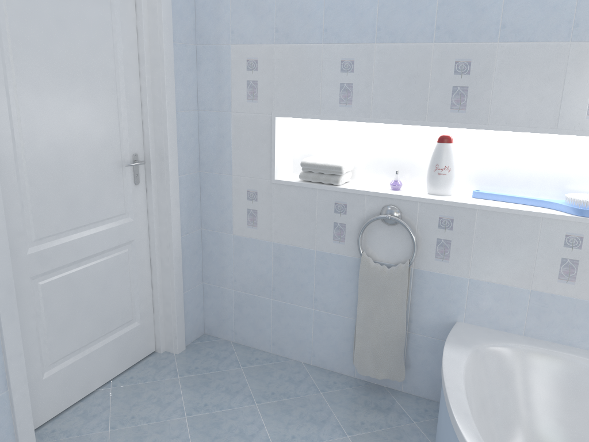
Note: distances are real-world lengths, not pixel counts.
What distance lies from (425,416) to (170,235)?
1552 mm

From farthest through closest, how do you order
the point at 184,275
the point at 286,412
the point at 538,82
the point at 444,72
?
the point at 184,275, the point at 286,412, the point at 444,72, the point at 538,82

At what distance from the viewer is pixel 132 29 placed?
2.40m

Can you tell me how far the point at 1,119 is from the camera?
6.23 feet

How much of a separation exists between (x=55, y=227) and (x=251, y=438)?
1245mm

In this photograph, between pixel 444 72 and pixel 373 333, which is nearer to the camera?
pixel 444 72

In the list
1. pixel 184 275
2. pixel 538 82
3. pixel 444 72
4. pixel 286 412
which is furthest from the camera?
pixel 184 275

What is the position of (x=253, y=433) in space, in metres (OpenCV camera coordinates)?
(-0.18, 0.94, 2.25)

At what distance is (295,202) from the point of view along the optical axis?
102 inches

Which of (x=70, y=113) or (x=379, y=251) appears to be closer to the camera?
(x=70, y=113)

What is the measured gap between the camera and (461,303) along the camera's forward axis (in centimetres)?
233

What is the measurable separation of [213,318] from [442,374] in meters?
1.52

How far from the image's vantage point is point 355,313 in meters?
2.60

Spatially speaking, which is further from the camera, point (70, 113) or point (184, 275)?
point (184, 275)

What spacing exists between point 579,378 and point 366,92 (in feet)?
4.89

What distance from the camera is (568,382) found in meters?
2.08

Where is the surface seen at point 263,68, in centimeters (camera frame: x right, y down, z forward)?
(-15, -75, 251)

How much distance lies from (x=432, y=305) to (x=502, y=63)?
1106mm

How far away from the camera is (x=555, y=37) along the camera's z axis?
6.31 ft

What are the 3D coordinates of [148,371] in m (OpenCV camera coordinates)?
(-0.78, 0.80, 2.70)

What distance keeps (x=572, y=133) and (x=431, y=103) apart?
556 millimetres

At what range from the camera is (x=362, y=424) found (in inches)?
91.7

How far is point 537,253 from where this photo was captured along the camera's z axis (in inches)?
83.9
